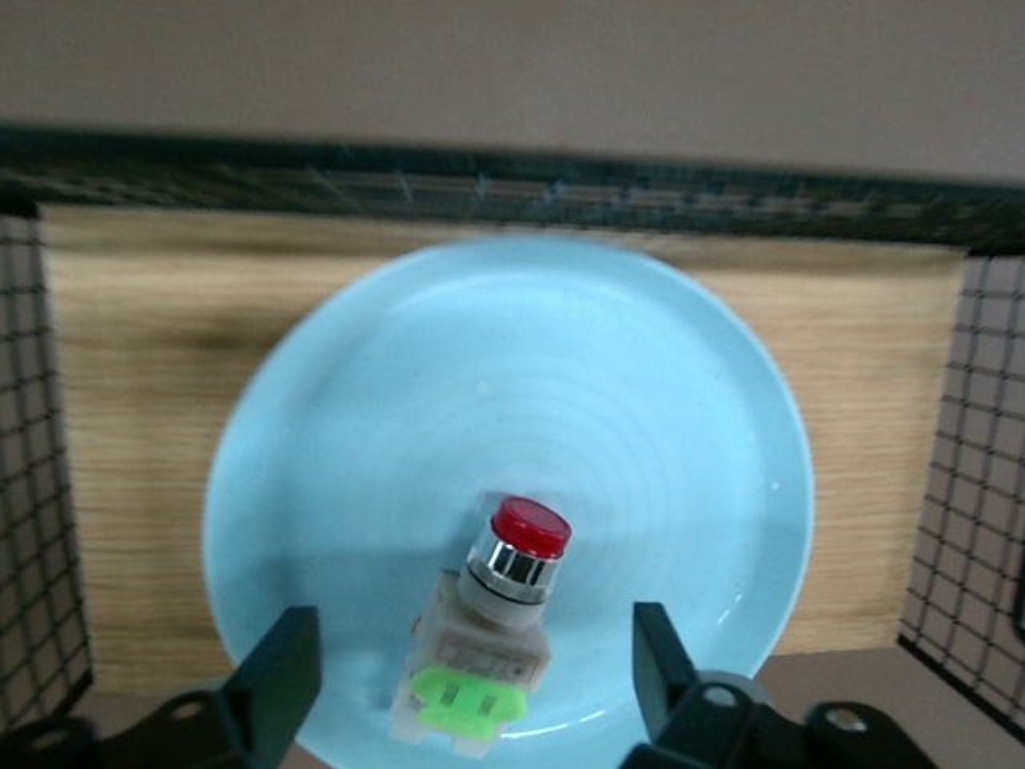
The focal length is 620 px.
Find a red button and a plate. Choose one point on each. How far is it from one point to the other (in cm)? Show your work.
Red button: at (489, 625), depth ~ 18.5 cm
Plate: at (513, 385), depth ~ 20.0 cm
Difference in the image plane ~ 7.2 cm
Depth difference = 20.0 - 18.5 = 1.5 cm
Total distance = sqrt(difference in the image plane**2 + depth difference**2) = sqrt(7.2**2 + 1.5**2) = 7.4 cm
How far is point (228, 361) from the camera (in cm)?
19.4
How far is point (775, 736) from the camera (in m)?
0.104
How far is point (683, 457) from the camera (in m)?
0.217
